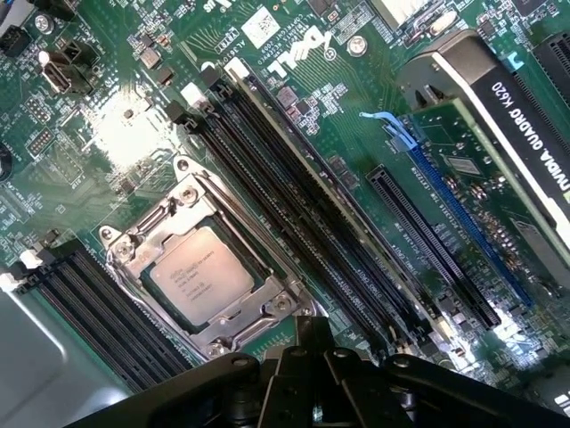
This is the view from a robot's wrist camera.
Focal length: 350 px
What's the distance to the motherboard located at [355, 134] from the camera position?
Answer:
15.6 cm
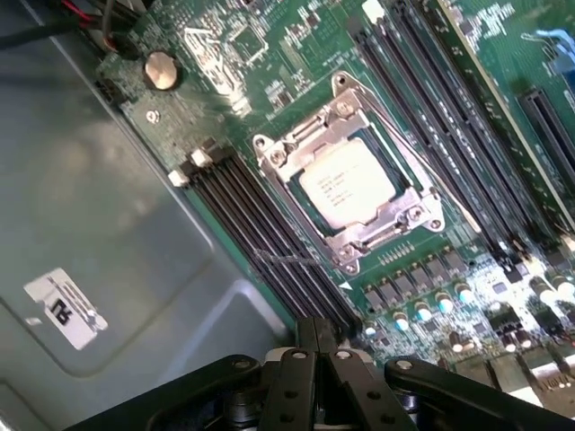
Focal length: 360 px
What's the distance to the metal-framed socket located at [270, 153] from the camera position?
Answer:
20.4 cm
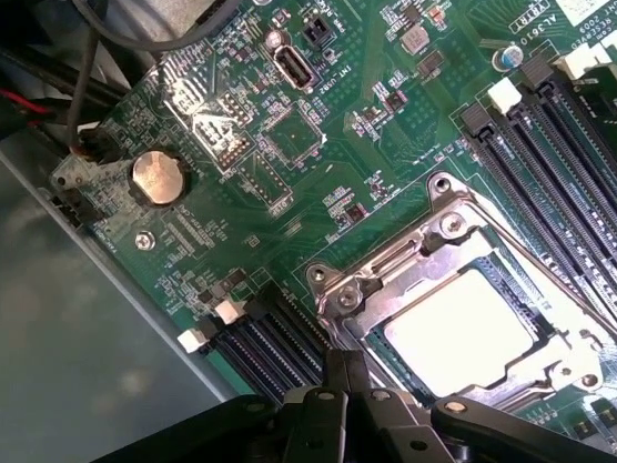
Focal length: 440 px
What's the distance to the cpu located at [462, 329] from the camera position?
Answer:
15.9 cm
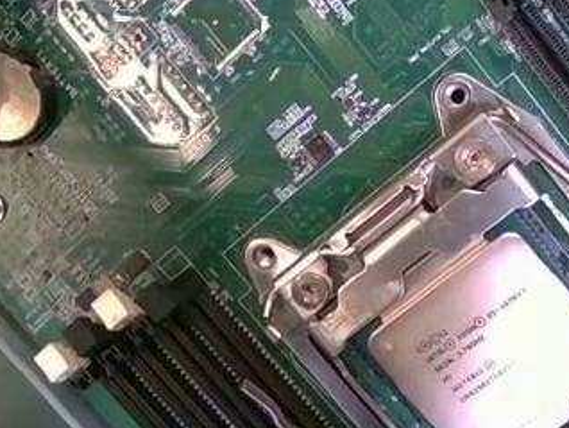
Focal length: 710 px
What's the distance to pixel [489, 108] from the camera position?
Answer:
15.0 cm
